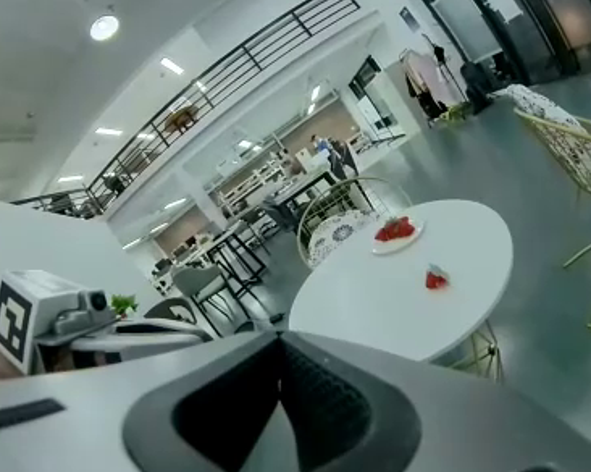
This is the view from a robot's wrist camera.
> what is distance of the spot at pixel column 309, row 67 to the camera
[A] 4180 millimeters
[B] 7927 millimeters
[A] 4180 millimeters
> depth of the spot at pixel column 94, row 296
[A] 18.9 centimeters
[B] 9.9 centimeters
[A] 18.9 centimeters
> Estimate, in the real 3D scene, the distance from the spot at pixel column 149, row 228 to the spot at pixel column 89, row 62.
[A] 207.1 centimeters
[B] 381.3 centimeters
[B] 381.3 centimeters
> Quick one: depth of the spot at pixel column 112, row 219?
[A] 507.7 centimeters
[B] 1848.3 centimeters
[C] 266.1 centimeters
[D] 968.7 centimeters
[A] 507.7 centimeters
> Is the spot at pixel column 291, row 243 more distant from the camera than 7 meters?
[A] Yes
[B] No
[B] No
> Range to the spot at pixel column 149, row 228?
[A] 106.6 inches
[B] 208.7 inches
[B] 208.7 inches
